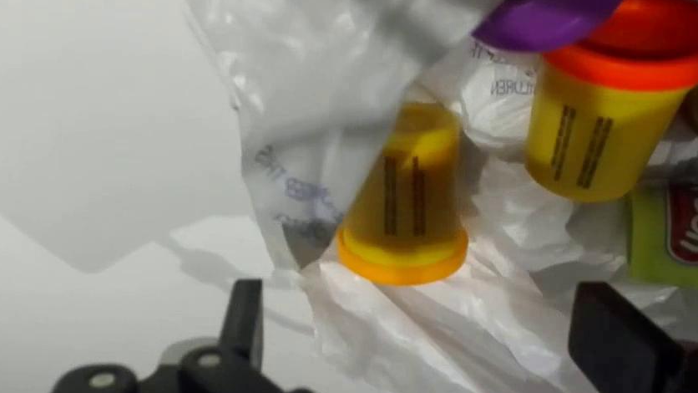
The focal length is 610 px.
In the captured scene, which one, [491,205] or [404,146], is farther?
[491,205]

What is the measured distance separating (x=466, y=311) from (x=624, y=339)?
0.11 meters

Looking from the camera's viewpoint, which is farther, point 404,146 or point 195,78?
point 195,78

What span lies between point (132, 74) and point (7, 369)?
10.27 inches

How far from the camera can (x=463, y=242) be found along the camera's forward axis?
0.23 meters

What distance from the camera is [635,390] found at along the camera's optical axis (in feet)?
0.45

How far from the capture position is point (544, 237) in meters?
0.25

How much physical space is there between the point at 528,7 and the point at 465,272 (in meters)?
0.13

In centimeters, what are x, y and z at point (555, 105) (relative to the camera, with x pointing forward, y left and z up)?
(19.1, -6.2, 2.7)

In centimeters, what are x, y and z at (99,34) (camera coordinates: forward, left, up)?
(24.6, 10.2, 6.6)

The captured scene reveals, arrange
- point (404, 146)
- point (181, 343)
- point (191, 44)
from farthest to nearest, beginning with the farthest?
point (181, 343) → point (191, 44) → point (404, 146)

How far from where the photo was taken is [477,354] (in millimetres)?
250

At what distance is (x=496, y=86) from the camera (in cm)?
22.1

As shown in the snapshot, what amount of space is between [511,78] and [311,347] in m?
0.19

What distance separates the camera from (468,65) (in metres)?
0.22

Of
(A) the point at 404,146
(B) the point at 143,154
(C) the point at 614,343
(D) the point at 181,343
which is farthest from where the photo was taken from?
(D) the point at 181,343

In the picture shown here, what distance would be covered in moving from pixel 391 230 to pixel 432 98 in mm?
51

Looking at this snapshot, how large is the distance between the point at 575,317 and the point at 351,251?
0.08 meters

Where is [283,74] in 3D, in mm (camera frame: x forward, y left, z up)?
(151, 16, 30)

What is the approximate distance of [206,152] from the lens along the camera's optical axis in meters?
0.27

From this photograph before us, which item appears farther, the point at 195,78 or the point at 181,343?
the point at 181,343

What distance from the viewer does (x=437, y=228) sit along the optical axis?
0.22 metres

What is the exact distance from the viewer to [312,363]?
34.9 cm
